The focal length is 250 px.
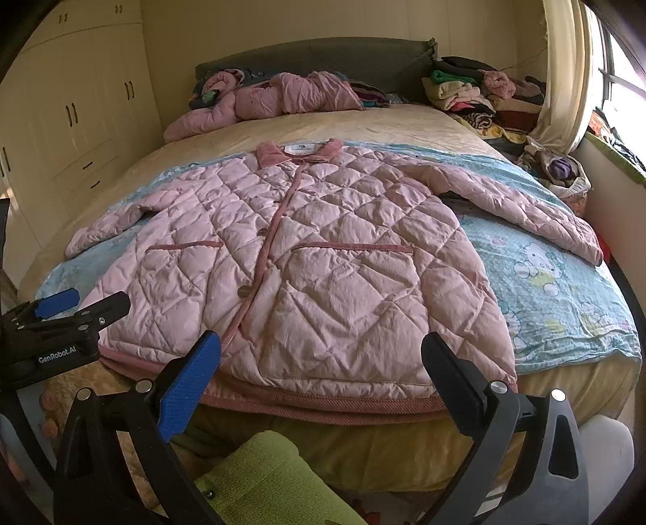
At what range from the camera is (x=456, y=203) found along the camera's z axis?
406mm

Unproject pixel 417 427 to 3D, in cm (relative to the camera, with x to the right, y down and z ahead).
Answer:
(8.8, 14.8, 18.0)

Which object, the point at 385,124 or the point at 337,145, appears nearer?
the point at 337,145

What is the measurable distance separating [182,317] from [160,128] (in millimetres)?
3074

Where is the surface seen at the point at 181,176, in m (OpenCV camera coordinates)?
(-0.375, -0.239, 0.556)

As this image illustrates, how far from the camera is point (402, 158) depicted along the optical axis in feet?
1.665

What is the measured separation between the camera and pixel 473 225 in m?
0.350

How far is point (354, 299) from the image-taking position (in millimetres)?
229

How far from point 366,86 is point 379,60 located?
536mm

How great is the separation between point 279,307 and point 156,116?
313.0cm

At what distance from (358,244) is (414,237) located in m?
0.072

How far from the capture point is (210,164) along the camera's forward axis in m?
0.662

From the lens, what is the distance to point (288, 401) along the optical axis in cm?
18.3

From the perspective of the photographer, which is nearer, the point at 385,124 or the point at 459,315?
the point at 459,315

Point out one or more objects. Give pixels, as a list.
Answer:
- blue blanket [556, 275]

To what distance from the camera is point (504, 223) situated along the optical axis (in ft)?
1.146

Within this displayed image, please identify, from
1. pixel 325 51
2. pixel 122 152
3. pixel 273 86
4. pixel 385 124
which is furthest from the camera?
pixel 122 152

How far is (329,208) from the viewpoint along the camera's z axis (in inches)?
13.99
